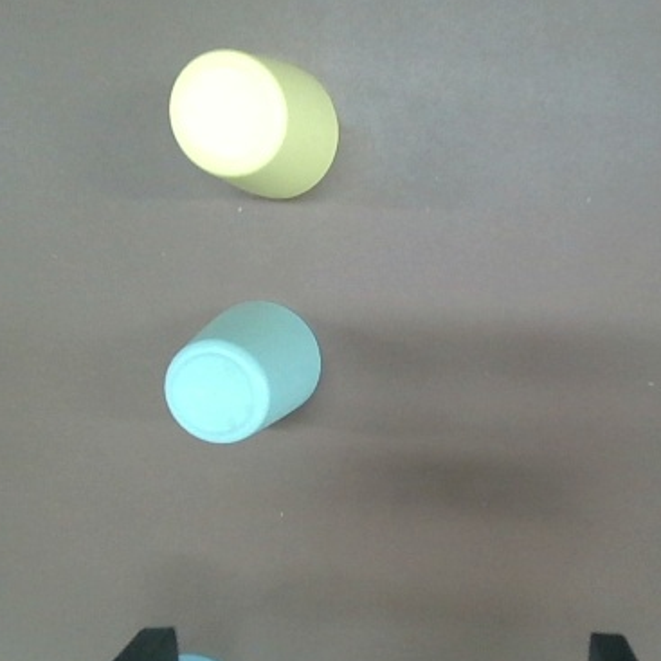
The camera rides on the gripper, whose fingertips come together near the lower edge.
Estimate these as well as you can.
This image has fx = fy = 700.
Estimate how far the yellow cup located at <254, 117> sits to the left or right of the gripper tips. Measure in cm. 7.3 cm left
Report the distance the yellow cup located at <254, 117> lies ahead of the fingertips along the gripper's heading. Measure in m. 0.183 m
